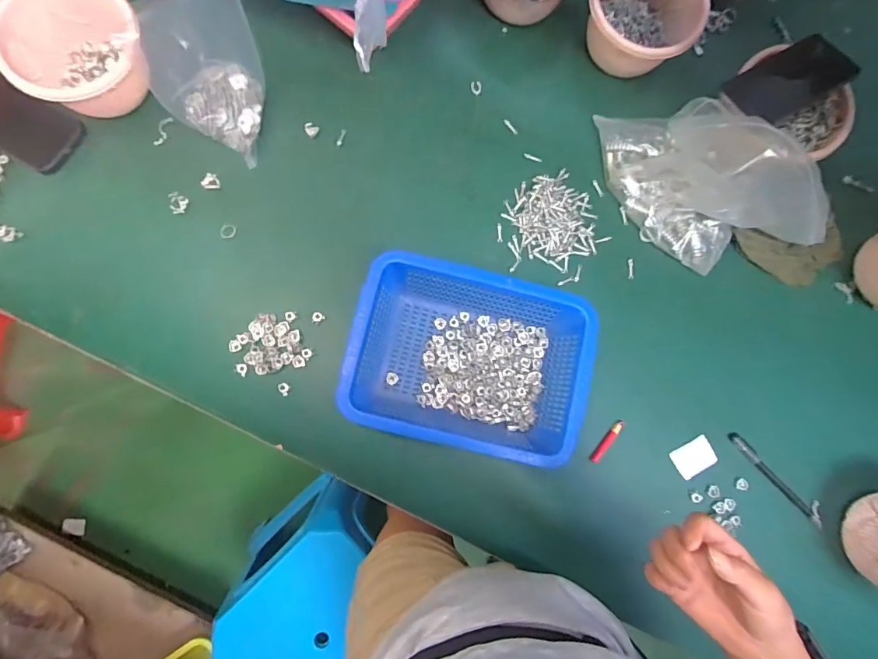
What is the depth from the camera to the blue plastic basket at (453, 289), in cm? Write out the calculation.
Edge pixels: (349, 332), (589, 389)
Real size across the line of sight ≈ 29.3 cm
Size in pixels = √((589 − 349)² + (389 − 332)²) = 247 px
Focal length ≈ 450 px
Depth = focal length × real size / size in pixels = 450 × 29.3 / 247 = 53.4 cm
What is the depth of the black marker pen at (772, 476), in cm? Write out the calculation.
Edge pixels: (729, 432), (821, 520)
Real size across the line of sight ≈ 16.7 cm
Size in pixels = √((821 − 729)² + (520 − 432)²) = 127 px
Depth = focal length × real size / size in pixels = 450 × 16.7 / 127 = 59.2 cm
